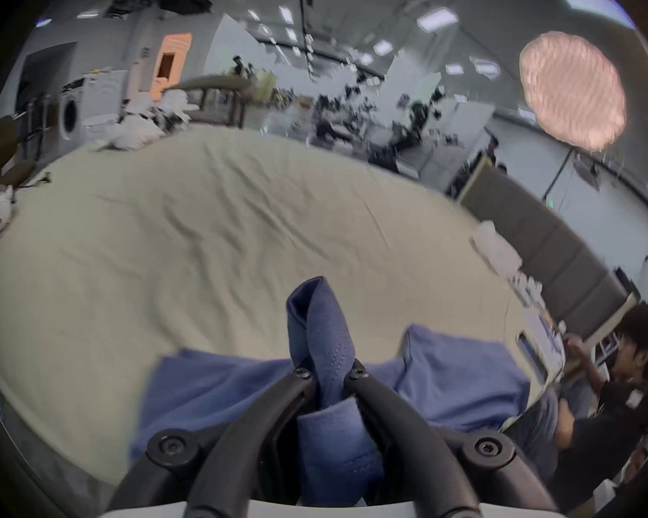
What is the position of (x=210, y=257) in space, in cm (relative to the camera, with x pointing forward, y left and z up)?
(26.0, 14.9, 0.3)

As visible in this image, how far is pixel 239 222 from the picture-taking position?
33.3cm

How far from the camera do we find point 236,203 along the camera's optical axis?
37.1 cm

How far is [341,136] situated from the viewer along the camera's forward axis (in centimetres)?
352.1

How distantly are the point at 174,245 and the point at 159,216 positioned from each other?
0.084 metres

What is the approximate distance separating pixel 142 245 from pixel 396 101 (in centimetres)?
640.6

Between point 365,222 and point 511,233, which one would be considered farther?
point 511,233

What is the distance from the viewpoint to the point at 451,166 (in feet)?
8.381

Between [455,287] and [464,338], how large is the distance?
0.152 metres

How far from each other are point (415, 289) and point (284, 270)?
0.754 feet

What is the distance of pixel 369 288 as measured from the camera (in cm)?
31.9

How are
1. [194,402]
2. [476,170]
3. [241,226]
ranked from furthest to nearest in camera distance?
1. [476,170]
2. [241,226]
3. [194,402]

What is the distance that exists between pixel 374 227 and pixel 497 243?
55.9 cm

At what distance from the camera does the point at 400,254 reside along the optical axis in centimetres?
43.0

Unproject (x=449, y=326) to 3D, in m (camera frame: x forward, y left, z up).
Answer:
(0.313, -0.211, -0.114)

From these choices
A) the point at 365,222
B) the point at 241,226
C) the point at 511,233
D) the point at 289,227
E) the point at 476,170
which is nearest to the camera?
the point at 241,226

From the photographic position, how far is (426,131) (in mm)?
2181

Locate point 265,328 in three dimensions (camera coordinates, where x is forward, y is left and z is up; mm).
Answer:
(216, 62, -73)

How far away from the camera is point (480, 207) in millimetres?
1032

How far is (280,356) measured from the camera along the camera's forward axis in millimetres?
196

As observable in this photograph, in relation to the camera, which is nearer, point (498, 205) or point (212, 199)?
point (212, 199)

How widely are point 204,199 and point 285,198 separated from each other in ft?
0.551
